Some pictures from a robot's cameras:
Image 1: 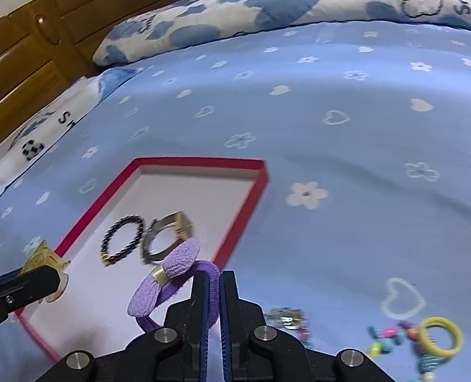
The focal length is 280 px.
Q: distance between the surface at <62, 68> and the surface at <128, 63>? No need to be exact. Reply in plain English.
Looks like 33 cm.
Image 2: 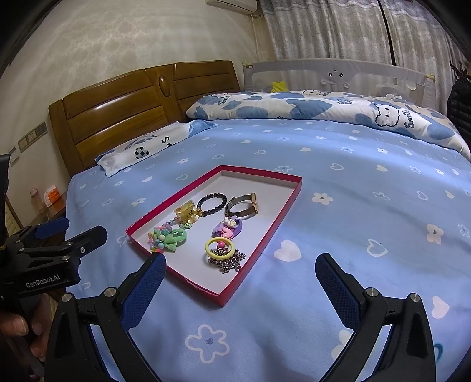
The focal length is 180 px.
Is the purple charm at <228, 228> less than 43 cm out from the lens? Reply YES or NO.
YES
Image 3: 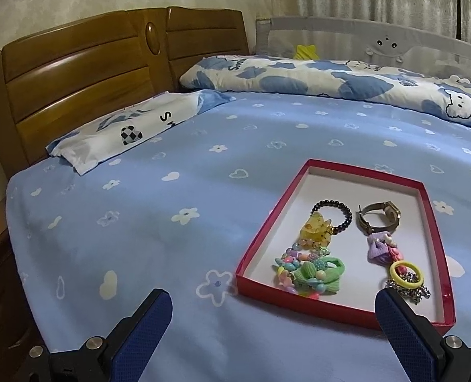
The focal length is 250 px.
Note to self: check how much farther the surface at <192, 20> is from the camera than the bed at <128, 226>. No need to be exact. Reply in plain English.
88 cm, approximately.
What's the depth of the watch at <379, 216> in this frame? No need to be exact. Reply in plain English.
It's roughly 31 cm from the lens.
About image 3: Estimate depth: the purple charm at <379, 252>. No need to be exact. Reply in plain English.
It's about 24 cm away.
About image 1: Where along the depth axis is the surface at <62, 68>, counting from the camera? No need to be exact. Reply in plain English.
Close to 106 cm.
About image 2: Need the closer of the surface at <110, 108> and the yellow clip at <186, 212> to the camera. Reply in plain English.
The yellow clip at <186, 212> sits closer.
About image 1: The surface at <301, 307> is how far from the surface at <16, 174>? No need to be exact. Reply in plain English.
I get 85 cm.
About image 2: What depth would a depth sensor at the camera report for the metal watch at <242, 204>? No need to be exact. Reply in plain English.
Estimated at 35 cm.
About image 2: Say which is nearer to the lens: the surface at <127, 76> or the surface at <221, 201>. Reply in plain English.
The surface at <221, 201>, I think.
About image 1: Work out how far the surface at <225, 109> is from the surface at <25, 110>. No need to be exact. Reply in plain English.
Straight line: 101 cm.
